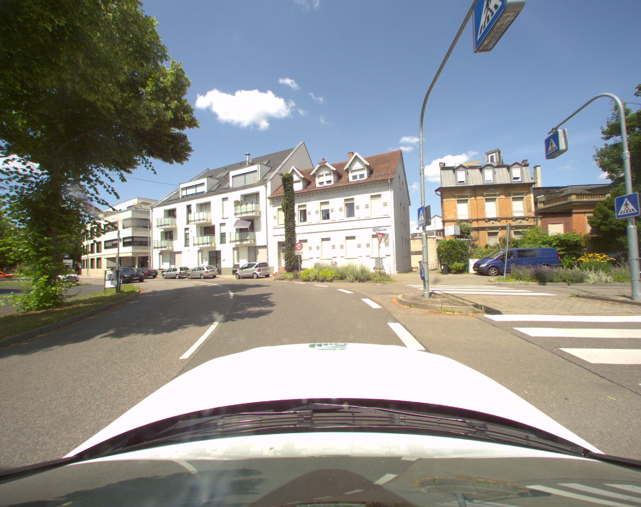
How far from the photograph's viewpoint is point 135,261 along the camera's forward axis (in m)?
39.3

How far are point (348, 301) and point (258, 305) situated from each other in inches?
115

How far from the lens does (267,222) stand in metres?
26.7

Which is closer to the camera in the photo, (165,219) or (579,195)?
(579,195)

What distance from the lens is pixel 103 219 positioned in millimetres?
9461

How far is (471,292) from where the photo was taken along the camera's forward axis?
9.11m

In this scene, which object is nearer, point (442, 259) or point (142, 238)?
point (442, 259)

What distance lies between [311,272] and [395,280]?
225 inches

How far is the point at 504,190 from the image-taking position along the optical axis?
22.8 metres

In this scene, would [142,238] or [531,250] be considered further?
[142,238]

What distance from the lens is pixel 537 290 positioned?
9395 millimetres

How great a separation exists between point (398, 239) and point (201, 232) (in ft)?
82.2

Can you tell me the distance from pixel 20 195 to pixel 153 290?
8.29 metres

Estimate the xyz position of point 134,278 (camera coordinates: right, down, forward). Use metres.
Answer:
(-18.78, 2.59, 23.70)

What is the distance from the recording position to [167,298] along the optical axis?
1038cm

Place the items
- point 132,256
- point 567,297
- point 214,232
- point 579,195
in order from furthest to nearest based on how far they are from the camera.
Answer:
point 132,256, point 214,232, point 579,195, point 567,297

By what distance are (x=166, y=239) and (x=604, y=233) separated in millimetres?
50086

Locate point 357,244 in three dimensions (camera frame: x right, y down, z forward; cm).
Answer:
(302, -74, 2251)

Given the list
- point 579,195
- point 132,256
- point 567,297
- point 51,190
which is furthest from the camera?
point 132,256

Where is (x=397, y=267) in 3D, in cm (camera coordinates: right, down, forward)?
(665, 139, 2196)

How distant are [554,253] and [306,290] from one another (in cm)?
1733

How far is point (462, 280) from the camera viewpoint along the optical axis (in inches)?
555

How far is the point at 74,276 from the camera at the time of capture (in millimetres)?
8636
